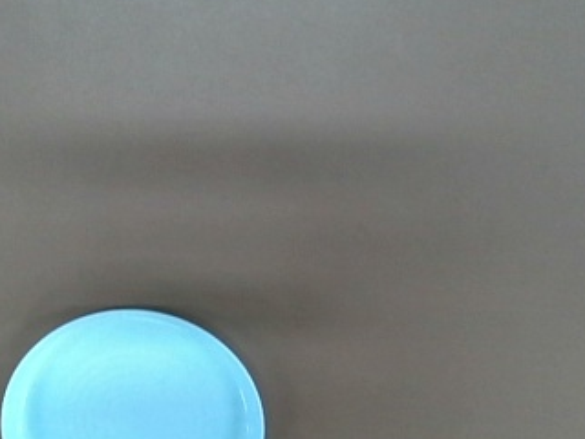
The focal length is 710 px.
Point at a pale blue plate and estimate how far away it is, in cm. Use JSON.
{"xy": [132, 423], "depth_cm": 51.7}
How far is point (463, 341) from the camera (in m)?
0.499
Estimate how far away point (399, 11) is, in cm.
43.1
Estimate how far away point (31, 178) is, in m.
0.463
